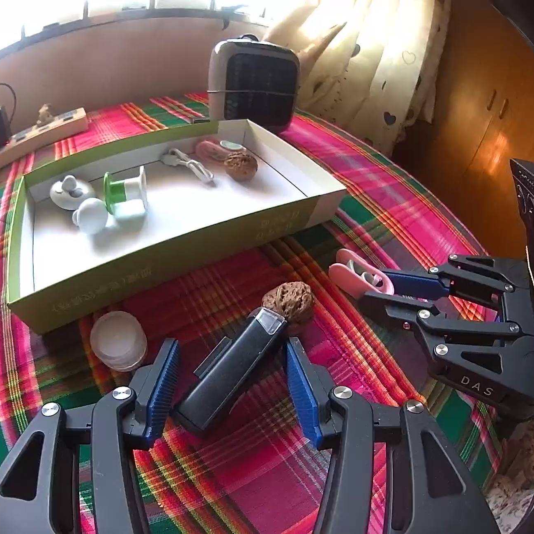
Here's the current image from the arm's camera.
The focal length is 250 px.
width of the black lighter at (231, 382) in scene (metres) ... 0.02
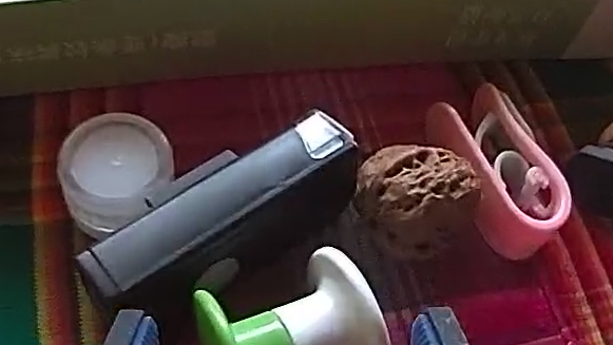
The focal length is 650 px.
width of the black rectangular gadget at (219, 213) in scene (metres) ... 0.02
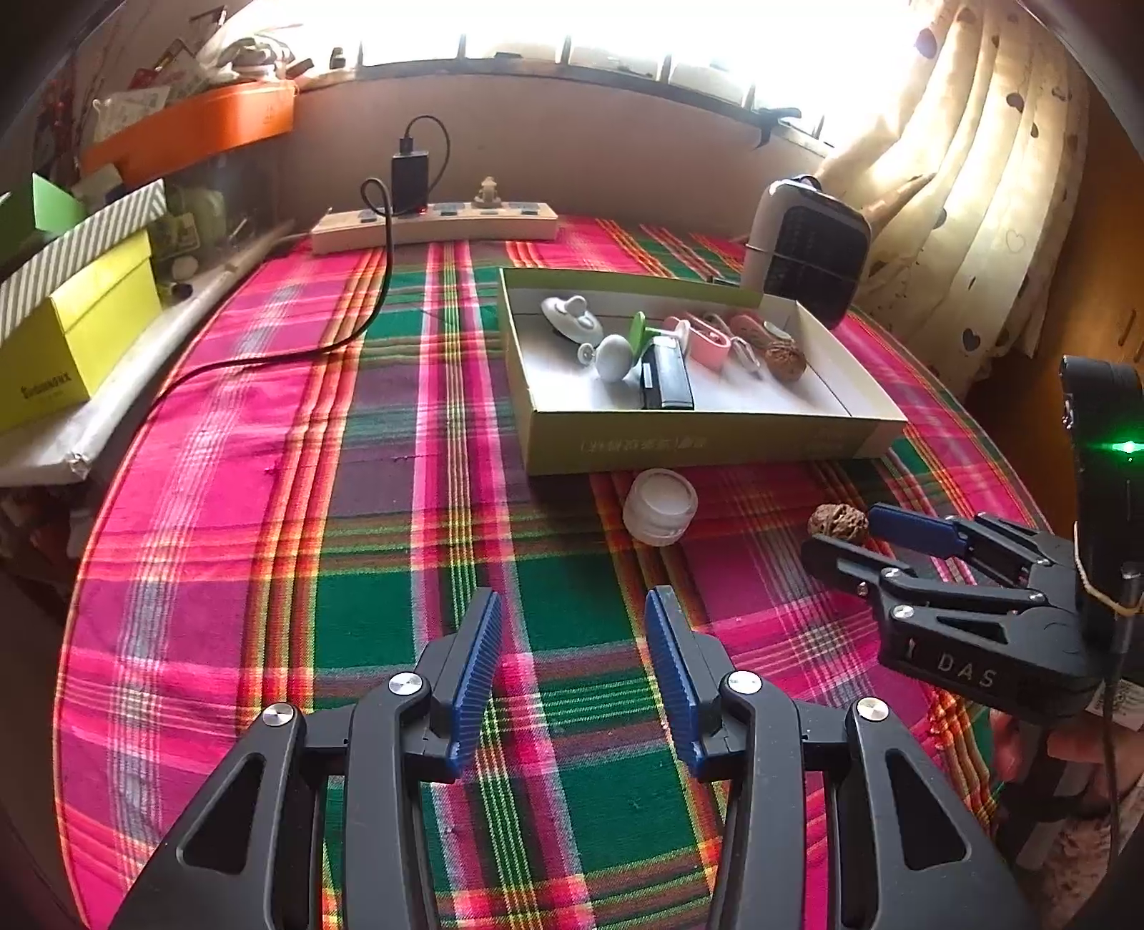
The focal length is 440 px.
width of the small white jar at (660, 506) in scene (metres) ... 0.03
